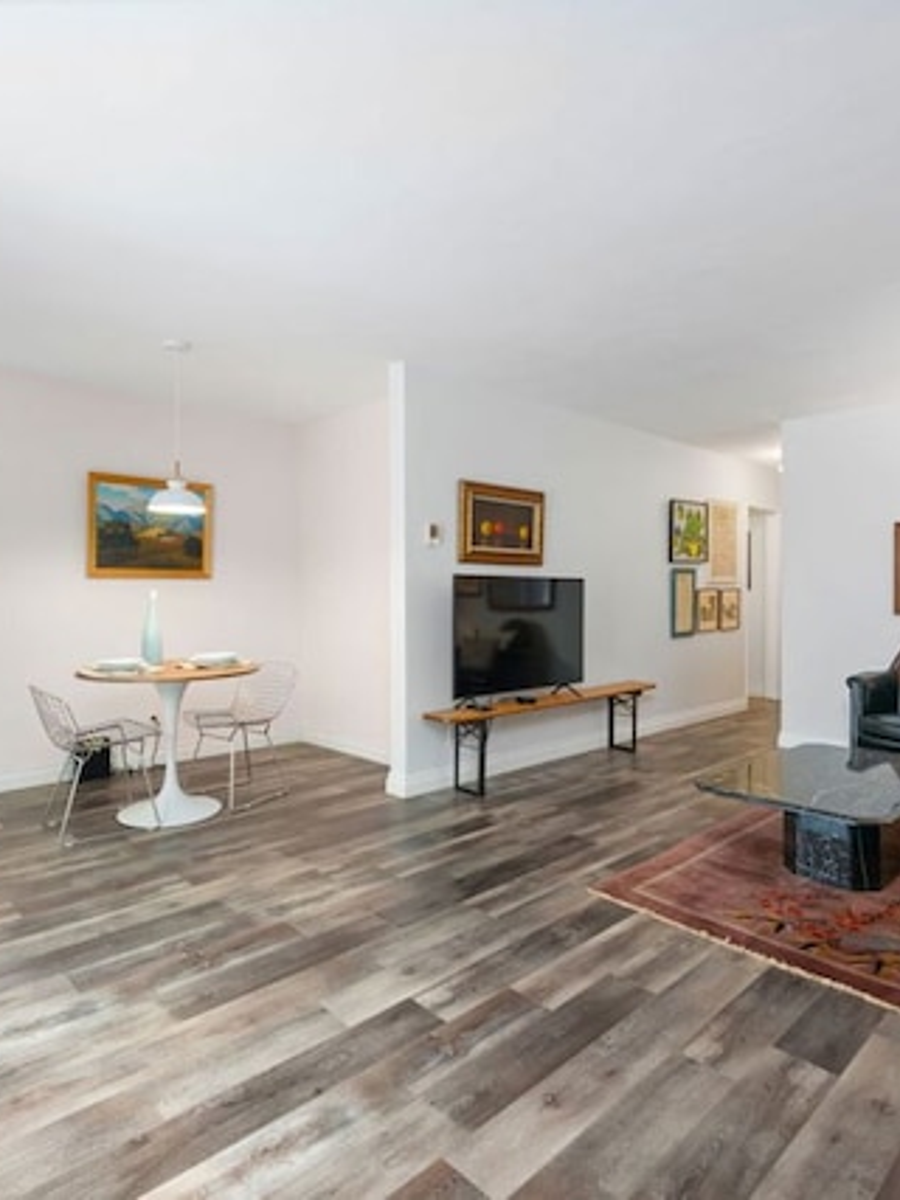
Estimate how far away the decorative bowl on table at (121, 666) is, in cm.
389.8
